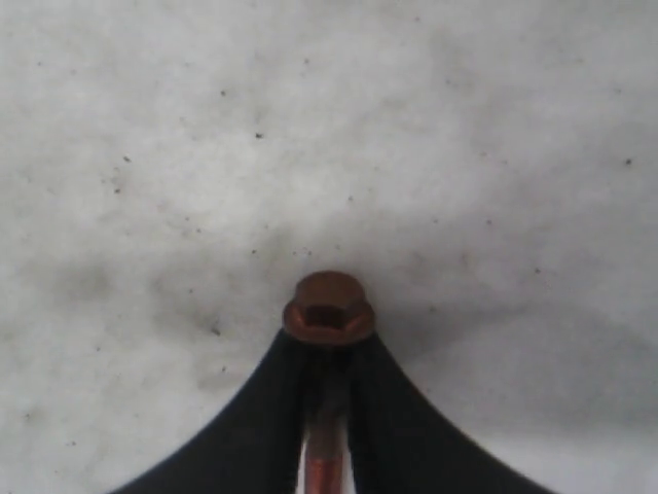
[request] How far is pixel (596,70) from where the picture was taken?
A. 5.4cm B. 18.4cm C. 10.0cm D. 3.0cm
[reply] C
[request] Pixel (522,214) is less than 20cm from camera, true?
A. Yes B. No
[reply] A
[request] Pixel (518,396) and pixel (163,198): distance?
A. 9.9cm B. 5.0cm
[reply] A
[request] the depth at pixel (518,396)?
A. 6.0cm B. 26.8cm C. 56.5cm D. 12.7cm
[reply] D
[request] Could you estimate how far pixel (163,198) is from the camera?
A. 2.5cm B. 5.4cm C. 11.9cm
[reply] C
